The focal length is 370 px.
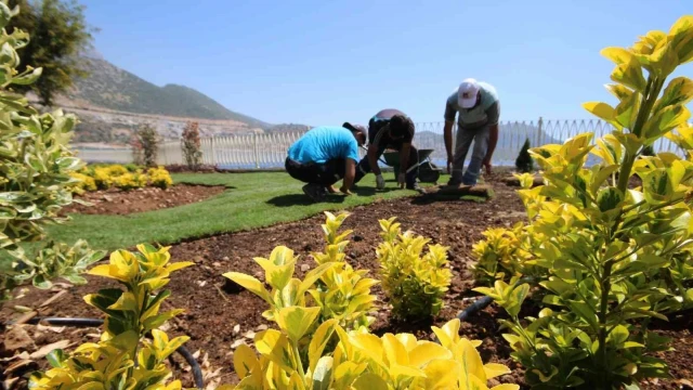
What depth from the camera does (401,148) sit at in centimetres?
750

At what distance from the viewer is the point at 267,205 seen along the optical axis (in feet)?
19.1

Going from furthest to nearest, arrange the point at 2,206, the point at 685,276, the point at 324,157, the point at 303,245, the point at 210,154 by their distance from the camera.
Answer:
1. the point at 210,154
2. the point at 324,157
3. the point at 303,245
4. the point at 2,206
5. the point at 685,276

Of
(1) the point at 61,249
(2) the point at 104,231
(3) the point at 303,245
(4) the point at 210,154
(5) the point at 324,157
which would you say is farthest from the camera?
(4) the point at 210,154

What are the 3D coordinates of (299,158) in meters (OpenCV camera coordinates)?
(-0.78, -0.60, 6.20)

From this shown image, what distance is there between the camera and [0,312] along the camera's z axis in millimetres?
2369

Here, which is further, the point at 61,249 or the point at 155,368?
the point at 61,249

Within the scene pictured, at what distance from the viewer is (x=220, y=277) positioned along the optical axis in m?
2.99

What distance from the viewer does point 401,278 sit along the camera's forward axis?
2002mm

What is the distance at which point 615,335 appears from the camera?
3.60 feet

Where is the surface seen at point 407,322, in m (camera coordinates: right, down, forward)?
(0.34, 0.71, 2.10)

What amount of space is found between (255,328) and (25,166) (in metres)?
1.44

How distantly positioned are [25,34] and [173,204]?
6.67 m

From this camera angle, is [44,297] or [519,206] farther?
[519,206]

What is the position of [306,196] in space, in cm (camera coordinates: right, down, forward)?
(-70, 3, 661)

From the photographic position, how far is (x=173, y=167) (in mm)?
17047

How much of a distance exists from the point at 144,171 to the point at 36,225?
470 inches

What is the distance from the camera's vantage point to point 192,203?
785cm

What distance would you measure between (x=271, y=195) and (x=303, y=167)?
1.24m

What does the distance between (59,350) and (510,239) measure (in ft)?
7.17

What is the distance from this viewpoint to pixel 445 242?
142 inches

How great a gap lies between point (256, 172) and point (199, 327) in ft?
42.1

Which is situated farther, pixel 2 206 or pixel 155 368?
pixel 2 206
